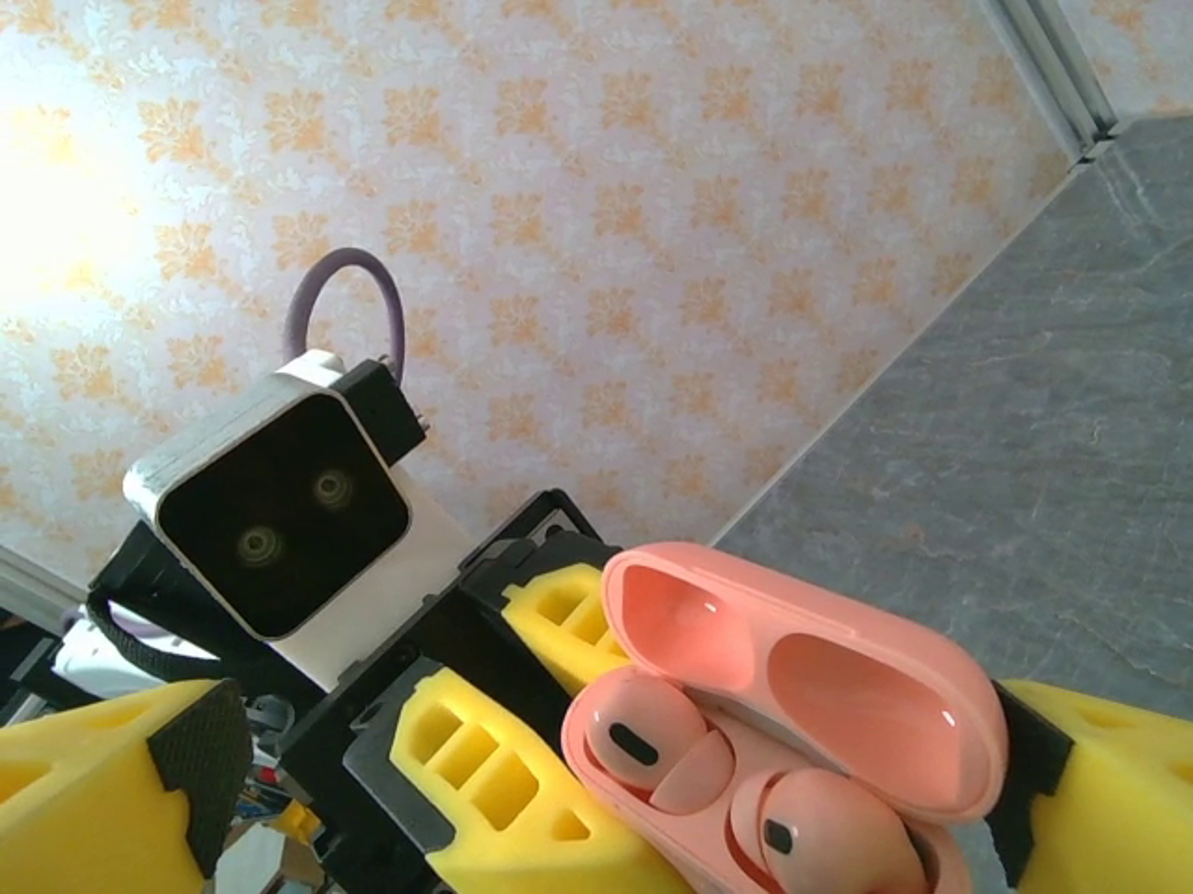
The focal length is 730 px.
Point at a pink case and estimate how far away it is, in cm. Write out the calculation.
Position in the image: (860, 690)
Endpoints: (591, 685), (991, 806)
Apparent size = sqrt((991 - 591)^2 + (806 - 685)^2) = 418 px
Real size: about 5.2 cm
Depth = focal length * real size / apparent size = 730 * 5.2 / 418 = 9.1 cm
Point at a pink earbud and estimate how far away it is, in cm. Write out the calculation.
Position in the image: (653, 740)
Endpoints: (604, 692), (712, 800)
Apparent size = sqrt((712 - 604)^2 + (800 - 692)^2) = 153 px
Real size: about 2.0 cm
Depth = focal length * real size / apparent size = 730 * 2.0 / 153 = 9.5 cm
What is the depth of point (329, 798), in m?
0.153
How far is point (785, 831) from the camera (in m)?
0.085
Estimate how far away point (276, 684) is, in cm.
24.7
